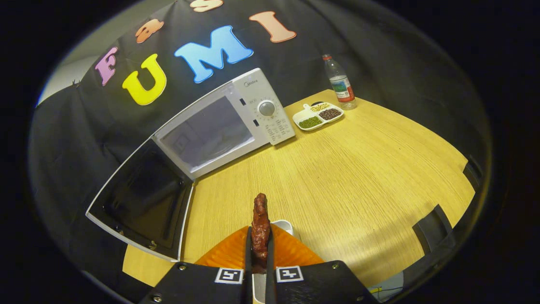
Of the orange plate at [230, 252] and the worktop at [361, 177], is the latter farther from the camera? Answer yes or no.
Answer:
yes
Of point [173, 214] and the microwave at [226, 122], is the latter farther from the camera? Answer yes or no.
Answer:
yes
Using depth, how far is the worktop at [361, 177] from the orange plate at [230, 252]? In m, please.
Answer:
It's about 0.254 meters.
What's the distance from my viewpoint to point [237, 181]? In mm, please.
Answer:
Looks like 407 millimeters.
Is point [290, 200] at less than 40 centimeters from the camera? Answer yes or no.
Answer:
yes
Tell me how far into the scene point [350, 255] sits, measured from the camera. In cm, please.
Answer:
14.9 centimeters from the camera.
